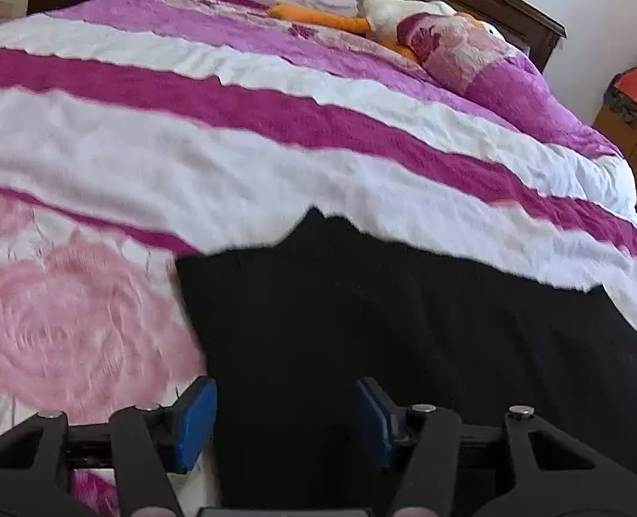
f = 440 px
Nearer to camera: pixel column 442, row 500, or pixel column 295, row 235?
Pixel column 442, row 500
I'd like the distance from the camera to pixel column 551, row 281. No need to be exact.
15 in
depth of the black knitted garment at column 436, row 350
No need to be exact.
10 in
